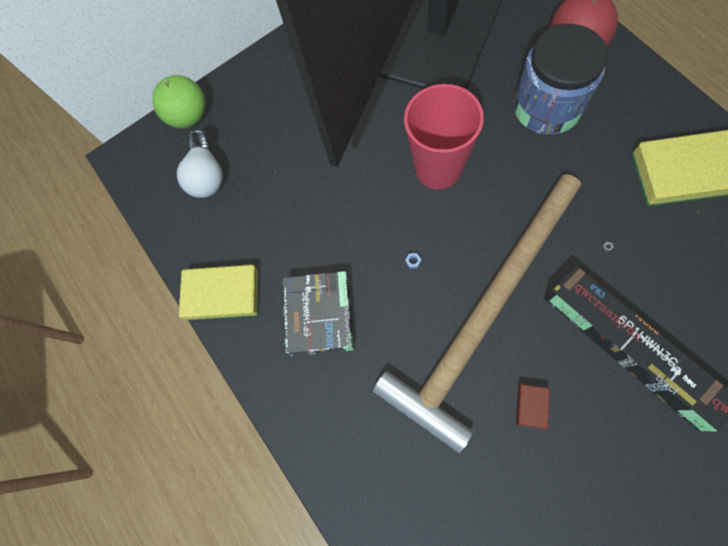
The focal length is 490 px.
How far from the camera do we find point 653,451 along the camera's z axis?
0.508 meters

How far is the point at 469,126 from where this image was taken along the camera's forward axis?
1.817 feet

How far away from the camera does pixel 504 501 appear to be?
50.9 cm

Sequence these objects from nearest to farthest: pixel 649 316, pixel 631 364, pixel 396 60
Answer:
pixel 631 364
pixel 649 316
pixel 396 60

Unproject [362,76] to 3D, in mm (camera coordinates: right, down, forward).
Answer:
(-1, -197, 493)

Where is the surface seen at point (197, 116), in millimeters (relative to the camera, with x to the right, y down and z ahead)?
(-220, -207, 647)

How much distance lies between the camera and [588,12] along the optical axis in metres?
0.583

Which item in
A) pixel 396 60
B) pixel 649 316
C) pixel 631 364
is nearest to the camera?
pixel 631 364

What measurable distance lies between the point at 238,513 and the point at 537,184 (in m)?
1.142

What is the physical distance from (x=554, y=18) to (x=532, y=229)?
27.7cm

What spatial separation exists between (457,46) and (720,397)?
0.513 m

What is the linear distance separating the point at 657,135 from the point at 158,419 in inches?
52.91

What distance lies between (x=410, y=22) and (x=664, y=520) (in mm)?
666

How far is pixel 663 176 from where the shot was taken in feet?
1.843

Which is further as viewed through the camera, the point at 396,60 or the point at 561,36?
the point at 396,60

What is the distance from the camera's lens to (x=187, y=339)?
4.698 ft

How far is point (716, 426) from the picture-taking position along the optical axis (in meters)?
0.476

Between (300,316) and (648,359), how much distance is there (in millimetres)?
367

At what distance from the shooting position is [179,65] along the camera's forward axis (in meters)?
0.878

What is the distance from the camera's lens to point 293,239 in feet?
2.016

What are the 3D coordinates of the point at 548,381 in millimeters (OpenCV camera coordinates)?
(202, 119, 538)
